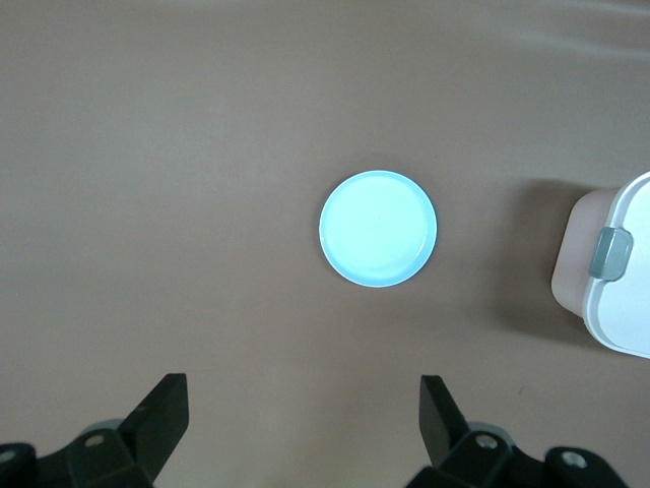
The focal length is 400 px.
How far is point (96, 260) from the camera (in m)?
0.660
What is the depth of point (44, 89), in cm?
62.9
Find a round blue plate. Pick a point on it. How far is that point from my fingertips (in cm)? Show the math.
Where the fingertips would meet: pixel (303, 397), depth ≈ 16.4 cm
Round blue plate: pixel (378, 229), depth ≈ 63.5 cm
Ahead = object depth − fingertip depth = 63.5 − 16.4 = 47.1 cm
Right of the fingertips ≈ 9.1 cm
Down from the fingertips ≈ -9.3 cm
Total distance = √(ahead² + right² + down²) = √(47.1² + 9.1² + (-9.3)²) = 48.9 cm
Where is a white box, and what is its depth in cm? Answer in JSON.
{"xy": [620, 305], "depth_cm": 49.1}
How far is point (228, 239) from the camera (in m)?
0.650
